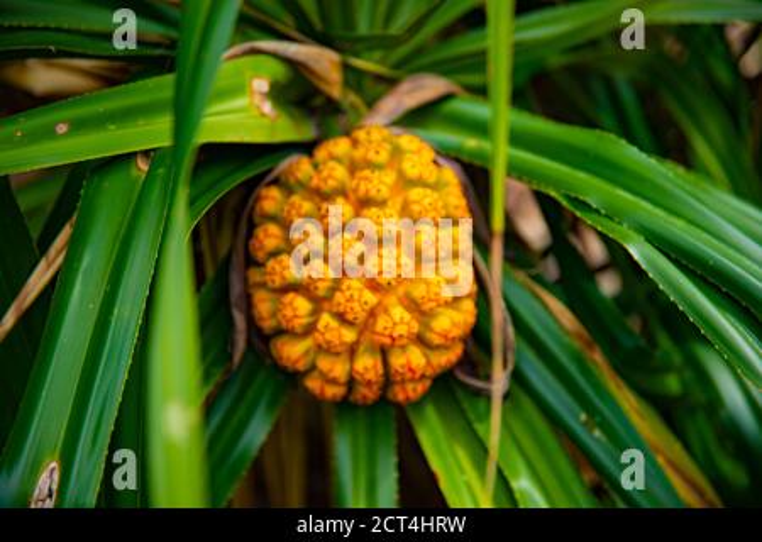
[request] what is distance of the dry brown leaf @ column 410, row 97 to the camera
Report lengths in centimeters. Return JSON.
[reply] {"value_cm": 103.7}
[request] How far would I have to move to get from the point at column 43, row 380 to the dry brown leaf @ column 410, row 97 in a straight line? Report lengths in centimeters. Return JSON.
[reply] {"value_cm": 35.5}
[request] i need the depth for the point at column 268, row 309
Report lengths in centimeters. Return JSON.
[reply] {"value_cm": 97.4}
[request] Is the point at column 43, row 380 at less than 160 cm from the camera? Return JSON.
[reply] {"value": true}
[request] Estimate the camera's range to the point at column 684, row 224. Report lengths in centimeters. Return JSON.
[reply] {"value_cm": 93.3}
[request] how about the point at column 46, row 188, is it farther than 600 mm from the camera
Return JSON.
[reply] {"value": true}
